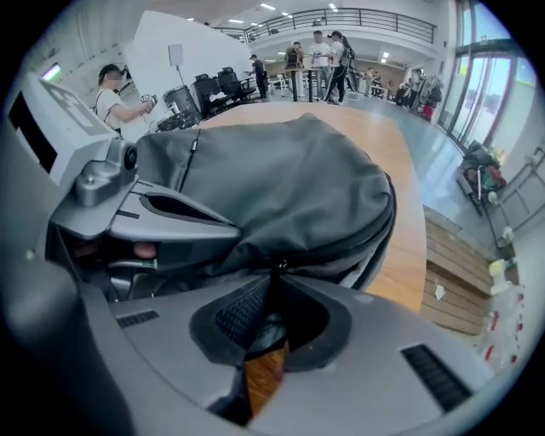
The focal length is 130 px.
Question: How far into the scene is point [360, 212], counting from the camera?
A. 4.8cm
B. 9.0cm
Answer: B.

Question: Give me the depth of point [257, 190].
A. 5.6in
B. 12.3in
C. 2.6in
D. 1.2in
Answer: A.

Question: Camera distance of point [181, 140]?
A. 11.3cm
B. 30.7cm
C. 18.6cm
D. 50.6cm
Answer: C.

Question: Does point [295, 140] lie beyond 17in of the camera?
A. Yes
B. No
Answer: B.

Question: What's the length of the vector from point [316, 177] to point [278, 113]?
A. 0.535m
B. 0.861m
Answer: A.

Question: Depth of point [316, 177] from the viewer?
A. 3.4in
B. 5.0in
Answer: B.

